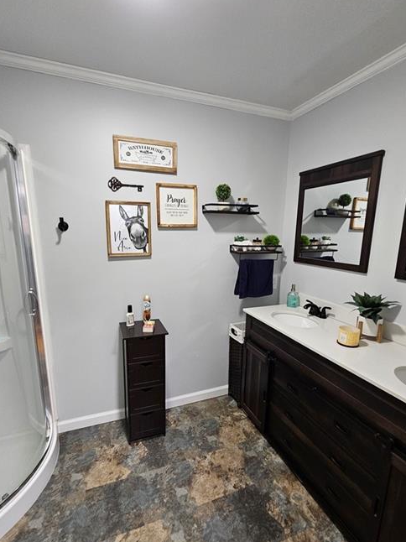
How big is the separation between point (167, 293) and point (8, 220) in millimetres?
1209

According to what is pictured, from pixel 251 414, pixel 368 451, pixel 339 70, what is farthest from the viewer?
pixel 251 414

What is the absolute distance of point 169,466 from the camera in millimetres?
1751

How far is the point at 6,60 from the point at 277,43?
62.6 inches

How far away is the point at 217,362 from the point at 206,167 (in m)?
1.73

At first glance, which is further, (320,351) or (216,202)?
(216,202)

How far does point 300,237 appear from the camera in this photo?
2.39 metres

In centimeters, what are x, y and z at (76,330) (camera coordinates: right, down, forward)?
(-97, 46, 199)

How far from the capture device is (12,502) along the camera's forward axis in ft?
4.45

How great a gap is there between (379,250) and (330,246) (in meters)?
0.39

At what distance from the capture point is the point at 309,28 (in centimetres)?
146

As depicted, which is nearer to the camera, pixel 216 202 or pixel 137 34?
pixel 137 34

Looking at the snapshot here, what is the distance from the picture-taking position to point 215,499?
154cm

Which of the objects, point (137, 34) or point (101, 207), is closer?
point (137, 34)

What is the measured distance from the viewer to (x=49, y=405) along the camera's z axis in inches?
75.8

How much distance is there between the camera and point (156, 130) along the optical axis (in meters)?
2.06

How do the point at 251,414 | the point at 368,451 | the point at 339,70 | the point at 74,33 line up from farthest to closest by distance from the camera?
the point at 251,414 → the point at 339,70 → the point at 74,33 → the point at 368,451

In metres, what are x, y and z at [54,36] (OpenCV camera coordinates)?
(-0.81, -1.26, 1.49)

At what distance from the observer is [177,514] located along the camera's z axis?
1437mm

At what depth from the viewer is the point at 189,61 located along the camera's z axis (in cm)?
173

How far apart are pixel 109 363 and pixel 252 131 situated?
7.46 ft

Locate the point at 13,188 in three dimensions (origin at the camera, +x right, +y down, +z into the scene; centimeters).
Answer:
(-123, -53, 173)

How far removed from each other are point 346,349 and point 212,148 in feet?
5.77
